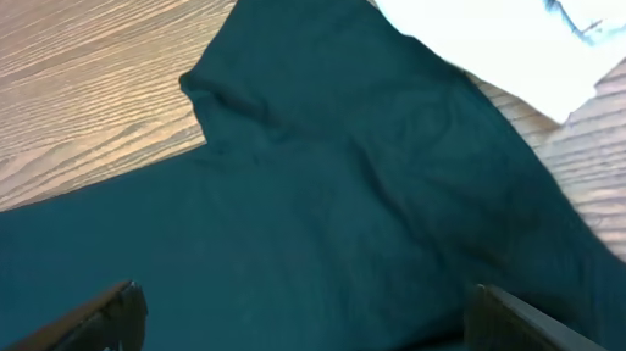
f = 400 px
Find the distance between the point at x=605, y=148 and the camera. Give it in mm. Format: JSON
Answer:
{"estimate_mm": 255}
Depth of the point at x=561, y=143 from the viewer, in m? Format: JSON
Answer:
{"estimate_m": 0.263}
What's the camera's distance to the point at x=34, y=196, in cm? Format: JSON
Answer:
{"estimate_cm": 41.4}
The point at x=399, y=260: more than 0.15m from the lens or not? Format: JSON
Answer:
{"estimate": true}
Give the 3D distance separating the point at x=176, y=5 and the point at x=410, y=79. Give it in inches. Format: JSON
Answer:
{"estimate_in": 8.9}
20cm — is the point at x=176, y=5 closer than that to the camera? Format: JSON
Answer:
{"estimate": false}
